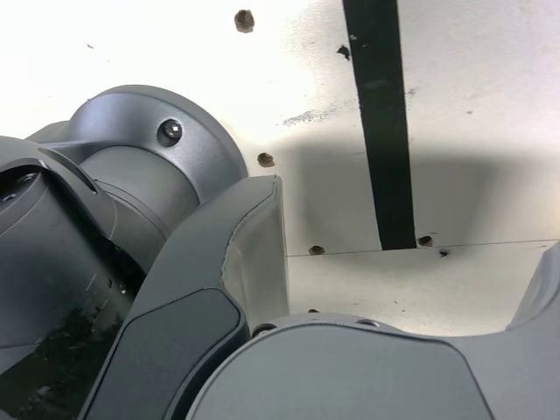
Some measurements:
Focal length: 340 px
**Let me know the depth of the spot at (330, 294).**
243 millimeters

**Not the pixel distance, the real one: how far is the spot at (215, 167) from the strip seen at (385, 130)?**
84 millimeters

**Give an estimate of the distance between the spot at (357, 102) and the spot at (330, 294).**
140 millimeters

**From the camera's point of view, how much farther is the strip seen at (385, 130) than the spot at (120, 294)?**
39 millimeters

**Please identify which of the spot at (206, 304) and the spot at (507, 77) is nearest the camera.**
the spot at (206, 304)

**Quick one: depth of the spot at (215, 167)?**
172 millimeters

